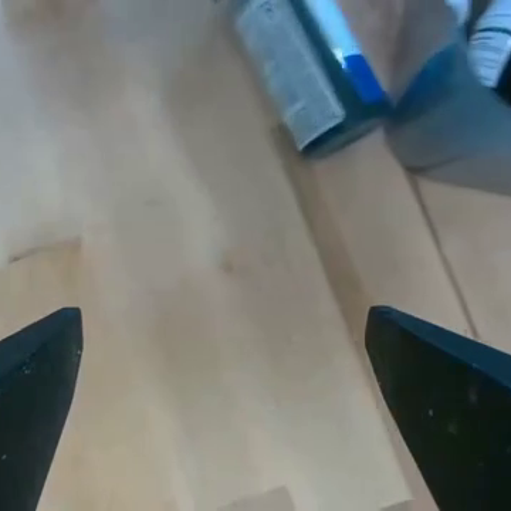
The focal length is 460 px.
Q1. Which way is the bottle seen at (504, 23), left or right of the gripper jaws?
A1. right

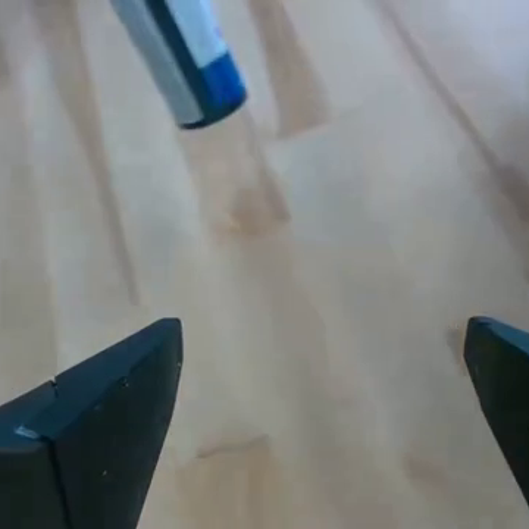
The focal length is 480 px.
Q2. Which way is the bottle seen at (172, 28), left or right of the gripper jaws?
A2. left

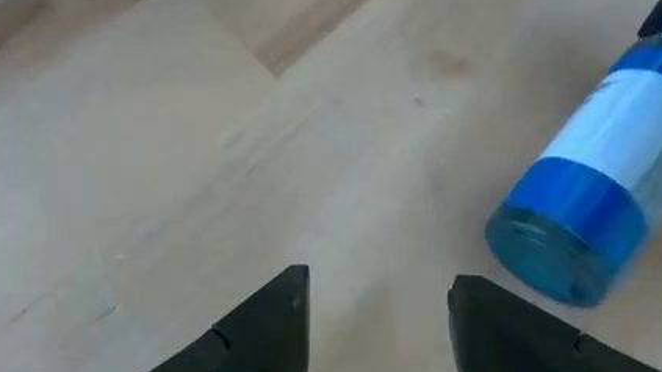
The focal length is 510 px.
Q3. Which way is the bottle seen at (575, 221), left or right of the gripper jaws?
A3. right

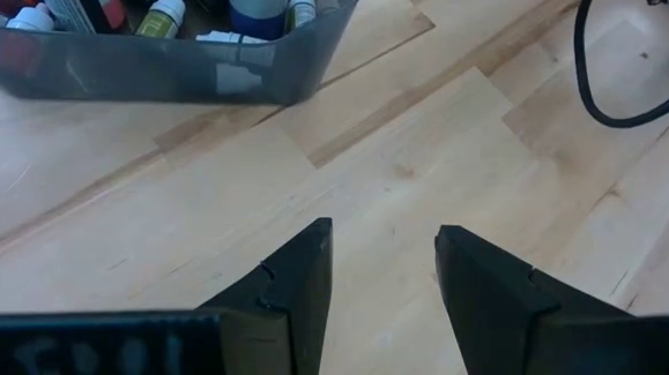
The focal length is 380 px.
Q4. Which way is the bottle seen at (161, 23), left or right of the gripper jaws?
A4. left

